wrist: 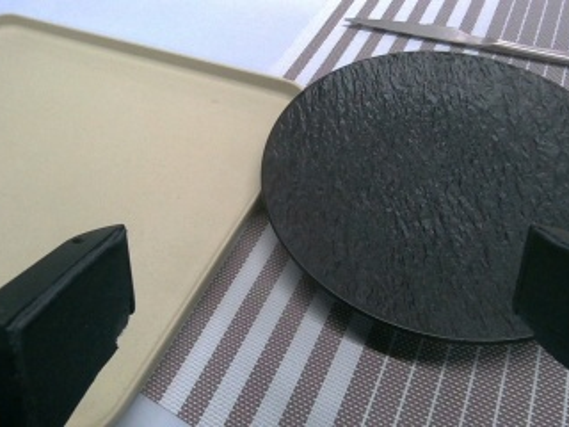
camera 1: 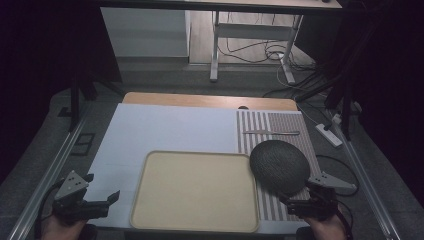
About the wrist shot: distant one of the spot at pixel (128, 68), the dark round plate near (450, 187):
The spot at pixel (128, 68).
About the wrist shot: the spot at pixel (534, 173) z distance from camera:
0.228 m.
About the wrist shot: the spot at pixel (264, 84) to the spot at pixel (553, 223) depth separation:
0.094 m.
